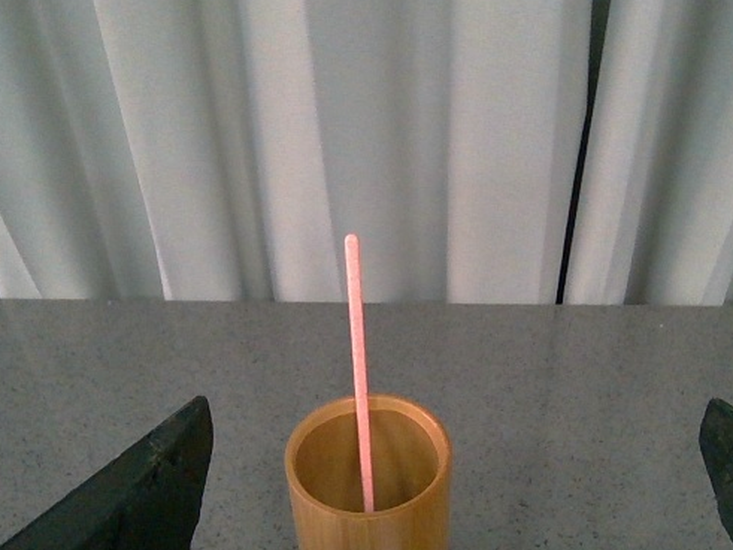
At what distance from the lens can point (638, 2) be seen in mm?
476

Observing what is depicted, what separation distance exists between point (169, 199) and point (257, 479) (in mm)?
300

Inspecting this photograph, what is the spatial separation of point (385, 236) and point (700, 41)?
344 millimetres

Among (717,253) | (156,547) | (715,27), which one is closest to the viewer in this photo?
(156,547)

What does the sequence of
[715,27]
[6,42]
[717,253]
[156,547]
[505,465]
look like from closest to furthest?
[156,547] → [505,465] → [715,27] → [6,42] → [717,253]

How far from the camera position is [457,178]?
0.58 m

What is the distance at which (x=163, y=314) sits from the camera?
636 millimetres

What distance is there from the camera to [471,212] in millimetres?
592

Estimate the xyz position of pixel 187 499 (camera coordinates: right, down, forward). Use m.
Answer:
(-0.027, 0.034, 0.091)

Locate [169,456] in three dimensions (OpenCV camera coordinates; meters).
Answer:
(-0.028, 0.026, 0.085)

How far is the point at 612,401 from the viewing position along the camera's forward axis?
49.6cm

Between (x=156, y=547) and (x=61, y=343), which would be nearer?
(x=156, y=547)

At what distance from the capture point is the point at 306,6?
1.599 feet

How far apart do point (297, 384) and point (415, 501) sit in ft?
0.94

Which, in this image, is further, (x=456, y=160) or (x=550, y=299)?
(x=550, y=299)

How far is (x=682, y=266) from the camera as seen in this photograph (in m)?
0.61

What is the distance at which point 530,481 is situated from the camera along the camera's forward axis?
424mm

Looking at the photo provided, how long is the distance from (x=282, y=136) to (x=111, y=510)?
512mm

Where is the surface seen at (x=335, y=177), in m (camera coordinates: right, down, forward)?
(-0.029, -0.093, 0.569)

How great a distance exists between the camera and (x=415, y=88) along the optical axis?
565mm

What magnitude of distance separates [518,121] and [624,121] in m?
0.10

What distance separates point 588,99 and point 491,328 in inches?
9.40

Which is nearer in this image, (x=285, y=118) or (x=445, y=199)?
(x=285, y=118)
